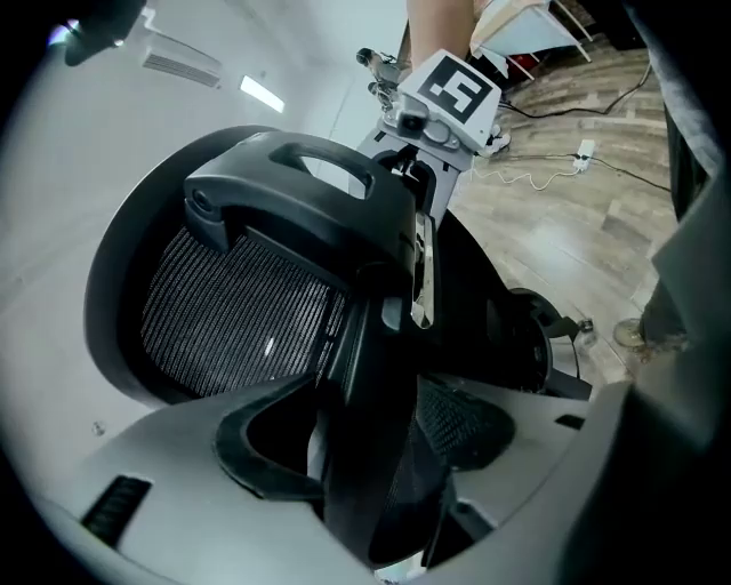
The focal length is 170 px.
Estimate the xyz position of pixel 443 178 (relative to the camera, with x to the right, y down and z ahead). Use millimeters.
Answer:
(85, -124, 160)

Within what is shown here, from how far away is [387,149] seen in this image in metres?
0.15

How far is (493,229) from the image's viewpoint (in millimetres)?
1702

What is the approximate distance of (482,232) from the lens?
6.139ft

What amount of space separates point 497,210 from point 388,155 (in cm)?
234.9

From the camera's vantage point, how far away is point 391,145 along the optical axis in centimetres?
14.6

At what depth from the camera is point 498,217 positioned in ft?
5.43

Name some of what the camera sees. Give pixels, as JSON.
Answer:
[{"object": "mesh", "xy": [240, 320]}]

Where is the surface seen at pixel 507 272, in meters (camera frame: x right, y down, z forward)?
(1.391, -0.186, 1.411)

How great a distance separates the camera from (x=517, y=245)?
1.34 metres

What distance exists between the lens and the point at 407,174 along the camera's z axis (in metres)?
0.17

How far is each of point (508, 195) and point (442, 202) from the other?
7.644ft

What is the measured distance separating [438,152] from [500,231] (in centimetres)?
210.3

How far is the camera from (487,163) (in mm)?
1960
